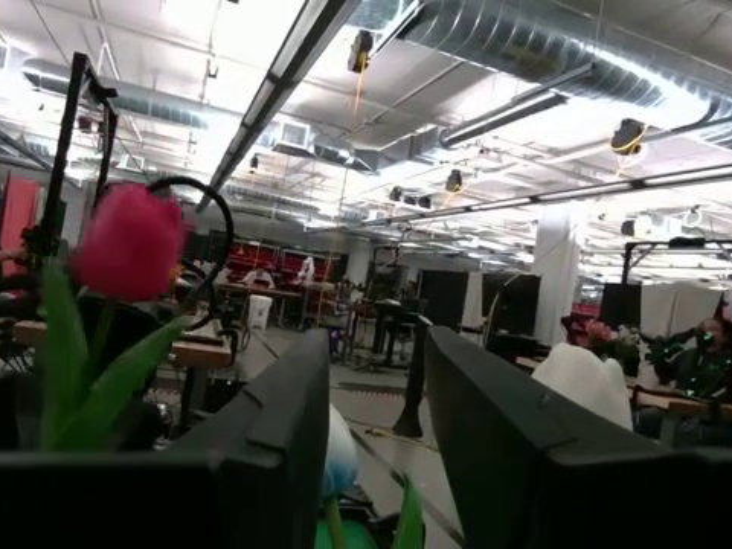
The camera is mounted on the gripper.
> Tell me how far into the scene point (x=407, y=244) sits, measured from the camera. Use m.
I'd estimate 5.59 metres.
> How far off is point (x=371, y=446) from whoever took this picture, in m?
3.44 metres or so.
> Estimate the distance that separates point (x=371, y=446) and point (x=702, y=69). Use m.
About 3.14 metres, straight-line.
> I'd like the distance from the camera to point (x=199, y=409). Use m.
I'd say 2.00 metres.
> What's the camera depth reading for point (x=691, y=420), in m?
Depth: 2.81 metres.
